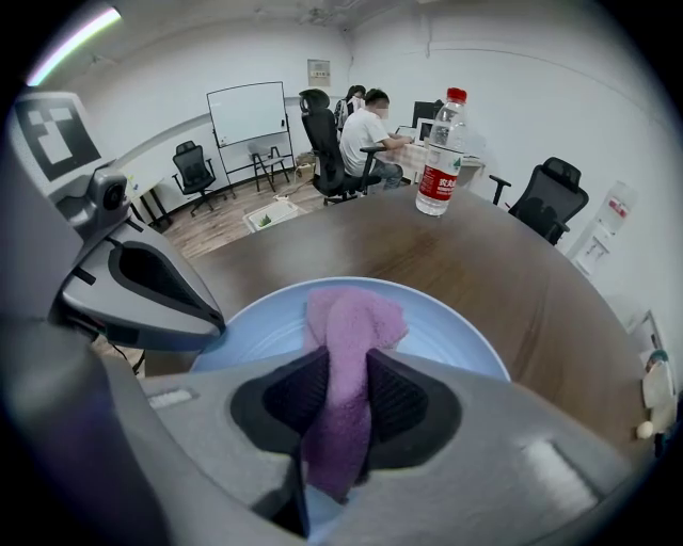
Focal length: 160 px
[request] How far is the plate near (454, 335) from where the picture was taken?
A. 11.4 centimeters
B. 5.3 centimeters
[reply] A.
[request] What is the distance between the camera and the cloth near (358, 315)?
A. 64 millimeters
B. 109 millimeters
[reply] B.
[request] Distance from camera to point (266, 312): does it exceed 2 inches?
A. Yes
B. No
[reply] A.
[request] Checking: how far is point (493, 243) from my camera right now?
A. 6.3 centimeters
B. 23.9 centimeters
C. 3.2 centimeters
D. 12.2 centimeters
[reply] B.
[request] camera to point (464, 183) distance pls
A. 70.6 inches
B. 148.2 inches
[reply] A.
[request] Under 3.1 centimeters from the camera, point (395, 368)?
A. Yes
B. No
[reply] B.
